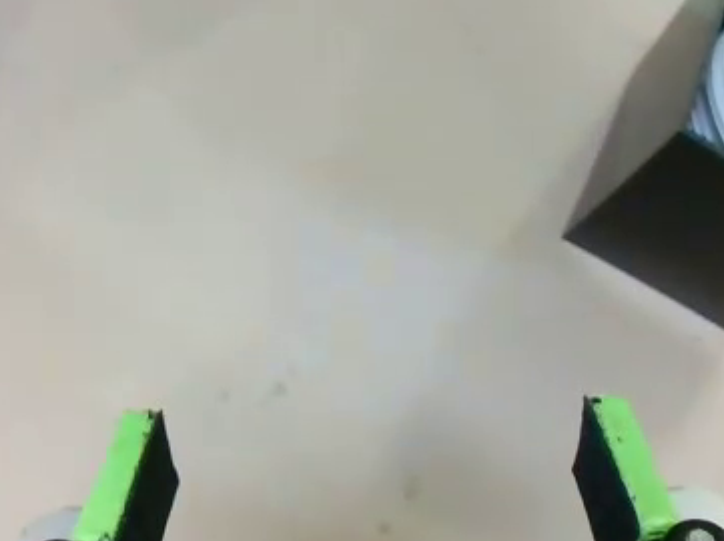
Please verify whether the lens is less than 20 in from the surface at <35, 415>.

Yes

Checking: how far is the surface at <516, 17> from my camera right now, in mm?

Depth: 386 mm.

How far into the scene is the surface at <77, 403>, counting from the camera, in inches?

It's about 13.3 in away.

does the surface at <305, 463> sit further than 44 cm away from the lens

No

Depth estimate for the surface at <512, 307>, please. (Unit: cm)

Looks like 35.3 cm.

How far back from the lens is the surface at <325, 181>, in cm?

I'd estimate 36.3 cm.

